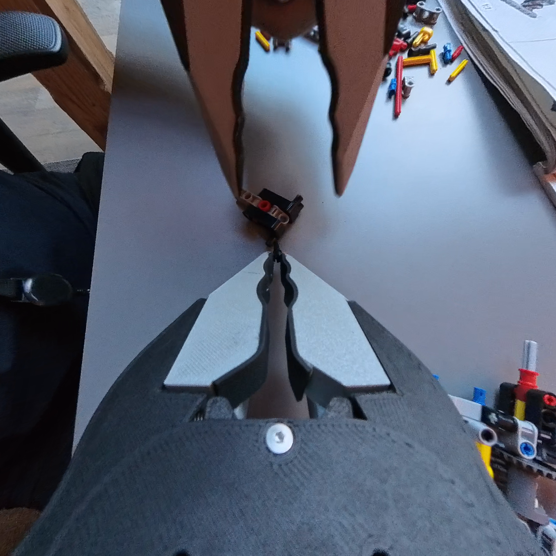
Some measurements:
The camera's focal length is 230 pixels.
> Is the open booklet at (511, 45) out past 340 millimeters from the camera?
no
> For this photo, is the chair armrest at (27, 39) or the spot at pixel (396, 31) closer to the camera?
I'd say the spot at pixel (396, 31).
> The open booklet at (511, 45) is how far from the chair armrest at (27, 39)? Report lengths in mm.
Roughly 475 millimeters.
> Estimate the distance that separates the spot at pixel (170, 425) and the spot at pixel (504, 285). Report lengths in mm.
Just about 200 millimeters.
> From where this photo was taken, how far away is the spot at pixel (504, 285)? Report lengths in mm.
It's about 151 millimeters away.
